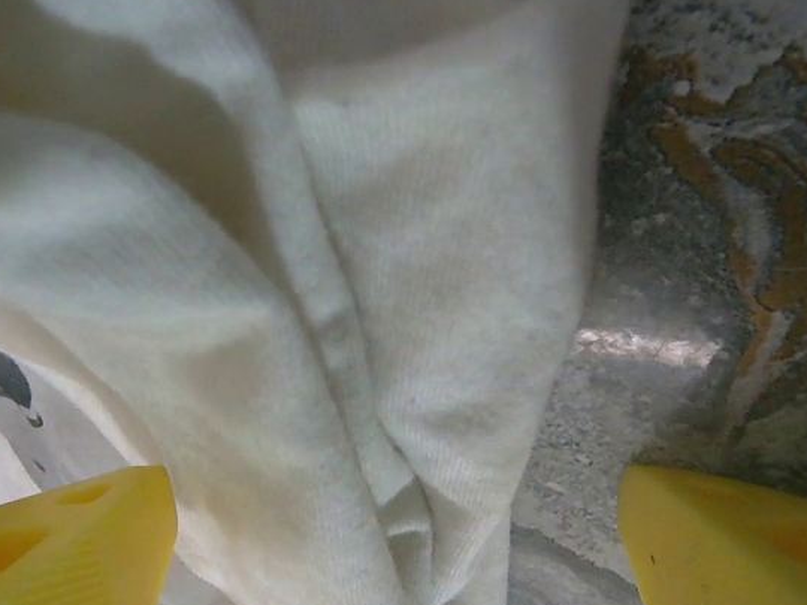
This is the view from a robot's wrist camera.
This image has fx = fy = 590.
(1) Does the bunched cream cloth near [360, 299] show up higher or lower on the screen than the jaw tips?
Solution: higher
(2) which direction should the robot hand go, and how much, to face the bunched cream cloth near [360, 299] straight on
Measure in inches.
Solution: left by 0.2 inches / up by 1.4 inches
